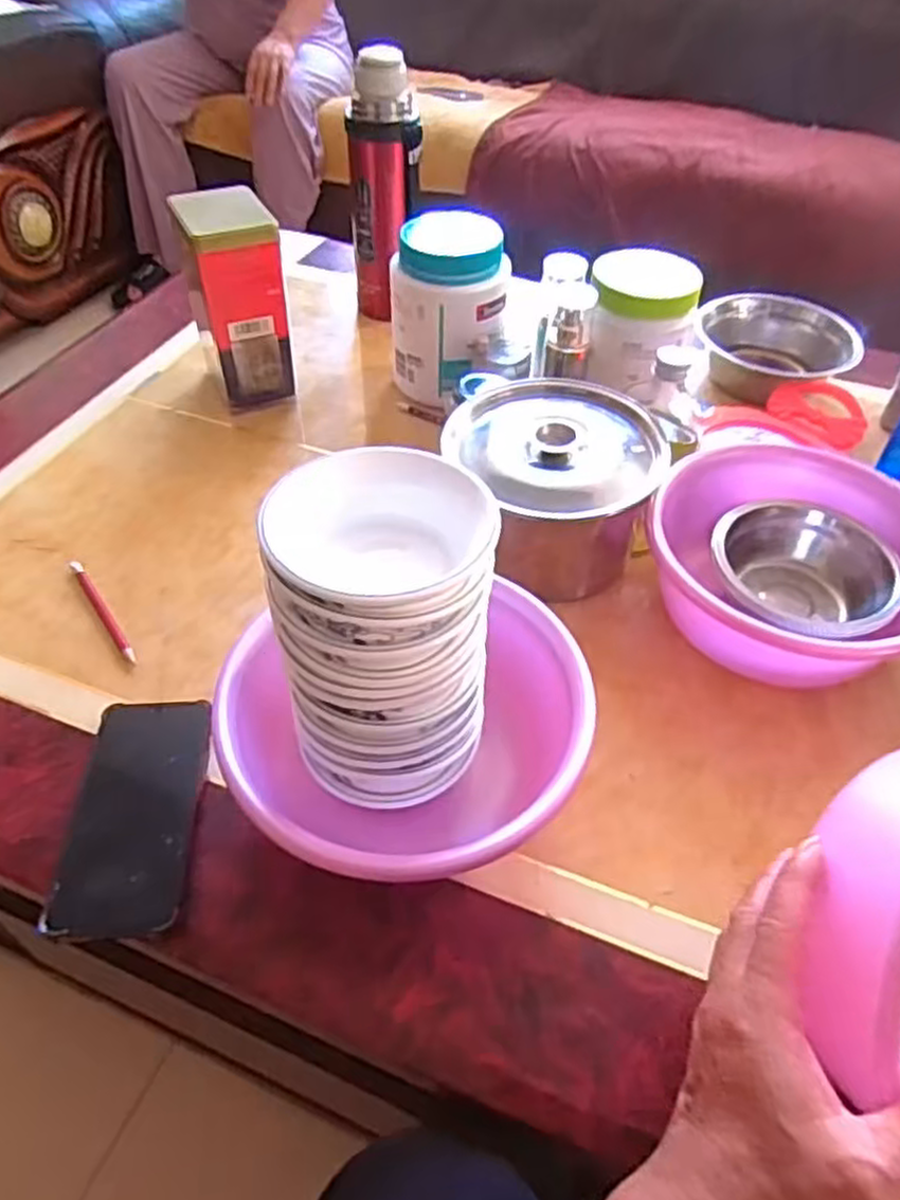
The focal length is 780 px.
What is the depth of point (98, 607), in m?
0.625
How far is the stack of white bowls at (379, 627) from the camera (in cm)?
44.1
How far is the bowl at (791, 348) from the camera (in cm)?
90.7
